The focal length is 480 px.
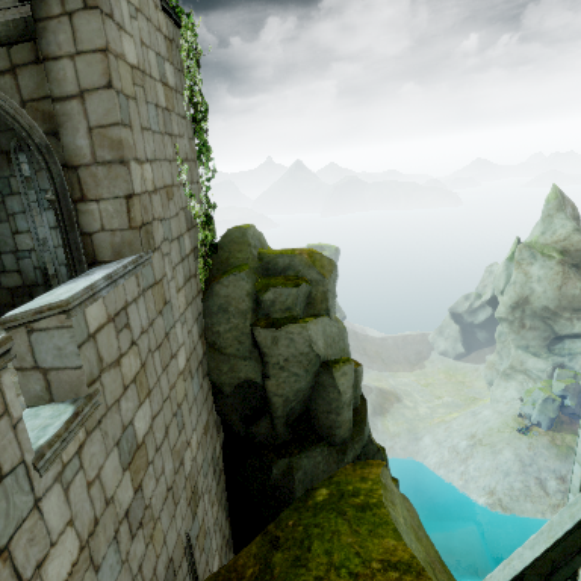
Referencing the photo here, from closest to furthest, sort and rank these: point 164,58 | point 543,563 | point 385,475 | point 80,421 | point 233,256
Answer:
point 80,421 < point 385,475 < point 164,58 < point 233,256 < point 543,563

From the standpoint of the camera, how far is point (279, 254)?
884 centimetres

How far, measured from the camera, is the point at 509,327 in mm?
74440

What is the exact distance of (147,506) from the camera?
191 inches

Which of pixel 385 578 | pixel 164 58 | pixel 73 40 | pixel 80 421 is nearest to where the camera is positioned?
pixel 80 421

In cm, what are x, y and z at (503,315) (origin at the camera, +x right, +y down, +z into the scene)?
(2981, 426, 7452)

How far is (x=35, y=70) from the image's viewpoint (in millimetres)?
5505

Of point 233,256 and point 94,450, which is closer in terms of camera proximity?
point 94,450

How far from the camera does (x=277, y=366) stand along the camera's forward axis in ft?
27.4

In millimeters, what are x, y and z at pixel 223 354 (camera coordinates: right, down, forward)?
(-1237, 1181, 8551)

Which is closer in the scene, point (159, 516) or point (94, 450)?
point (94, 450)

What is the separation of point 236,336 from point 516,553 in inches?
675

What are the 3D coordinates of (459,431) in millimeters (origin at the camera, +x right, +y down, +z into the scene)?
(23058, 20076, 68977)

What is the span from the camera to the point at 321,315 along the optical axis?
8707 millimetres

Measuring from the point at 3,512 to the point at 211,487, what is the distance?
5.85 metres

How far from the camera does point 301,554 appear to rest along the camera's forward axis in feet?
16.3

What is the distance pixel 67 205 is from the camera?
575 cm

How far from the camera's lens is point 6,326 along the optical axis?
144 inches

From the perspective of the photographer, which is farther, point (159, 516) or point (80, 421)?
point (159, 516)

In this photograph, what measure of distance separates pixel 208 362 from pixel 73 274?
128 inches

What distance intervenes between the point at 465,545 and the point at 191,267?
6198 centimetres

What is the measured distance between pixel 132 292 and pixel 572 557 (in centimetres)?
2023

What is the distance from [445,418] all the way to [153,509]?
7521 cm
